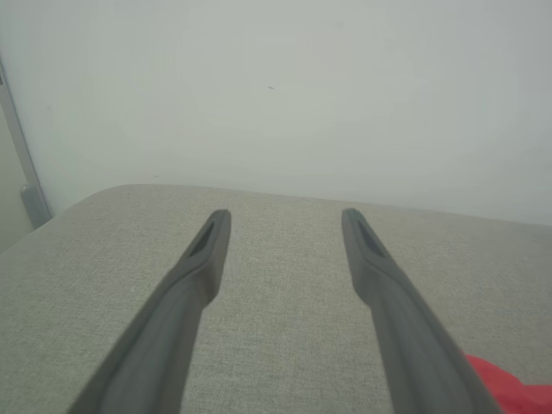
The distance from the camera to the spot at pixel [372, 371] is 22.5 centimetres.
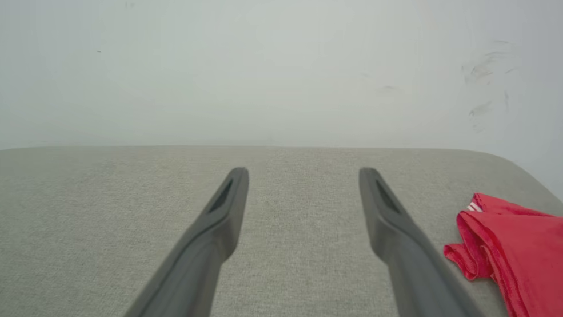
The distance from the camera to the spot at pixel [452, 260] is 26.1 centimetres.
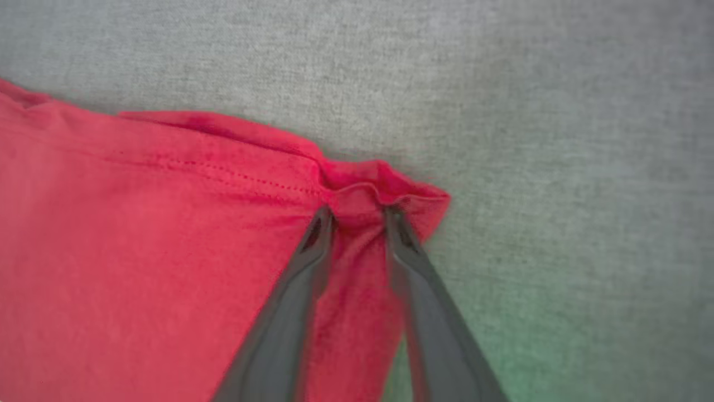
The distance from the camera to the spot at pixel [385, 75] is 10.9 centimetres.
